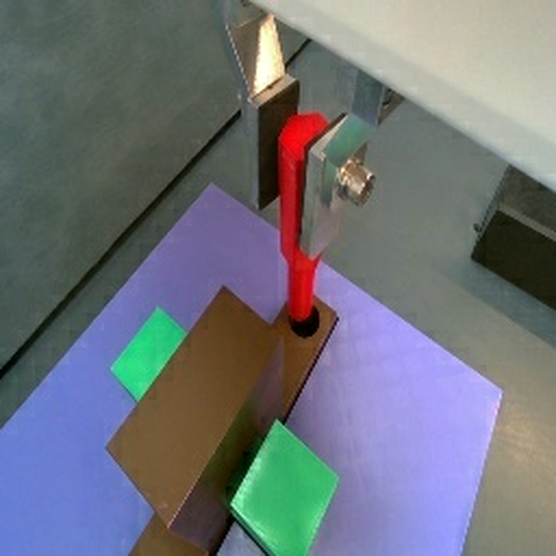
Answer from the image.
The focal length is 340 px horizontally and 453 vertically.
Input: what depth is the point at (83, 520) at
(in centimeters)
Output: 17cm
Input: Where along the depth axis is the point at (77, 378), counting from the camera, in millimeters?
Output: 206mm
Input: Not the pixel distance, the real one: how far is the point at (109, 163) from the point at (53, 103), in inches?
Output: 2in
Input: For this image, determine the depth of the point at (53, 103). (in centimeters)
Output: 28cm
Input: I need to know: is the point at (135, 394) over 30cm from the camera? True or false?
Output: False
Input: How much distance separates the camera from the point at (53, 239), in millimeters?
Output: 284mm
